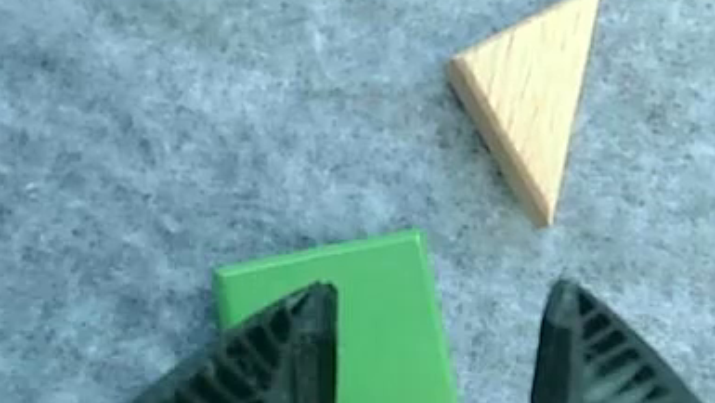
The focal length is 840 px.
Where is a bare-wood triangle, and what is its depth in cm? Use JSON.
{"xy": [535, 93], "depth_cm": 15.1}
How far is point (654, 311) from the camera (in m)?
0.16
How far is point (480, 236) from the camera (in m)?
0.15
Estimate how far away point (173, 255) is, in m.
0.14
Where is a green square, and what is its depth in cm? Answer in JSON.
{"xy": [351, 355], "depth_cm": 13.6}
